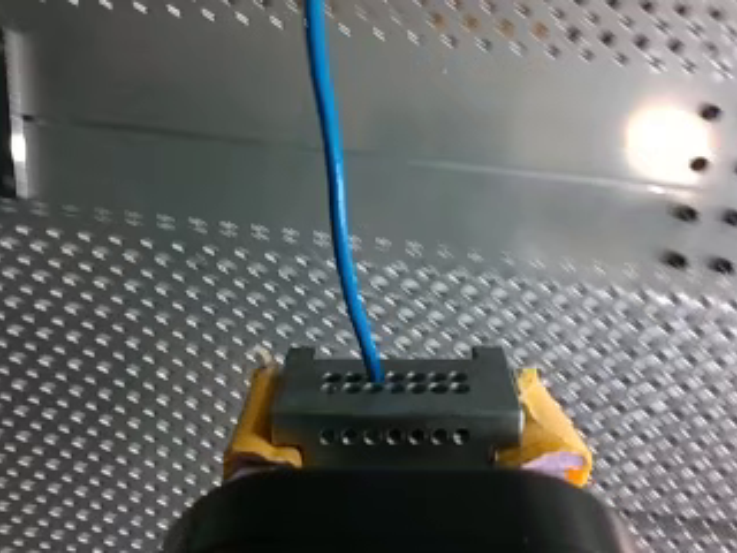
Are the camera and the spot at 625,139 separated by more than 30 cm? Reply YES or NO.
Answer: YES.
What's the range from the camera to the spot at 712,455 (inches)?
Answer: ~18.8 in.
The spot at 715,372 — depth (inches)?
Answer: ~18.2 in.
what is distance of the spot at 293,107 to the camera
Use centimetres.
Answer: ~42.5 cm.
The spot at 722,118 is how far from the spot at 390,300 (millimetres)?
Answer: ~230 mm.
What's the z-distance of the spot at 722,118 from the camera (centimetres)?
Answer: ~41.6 cm.
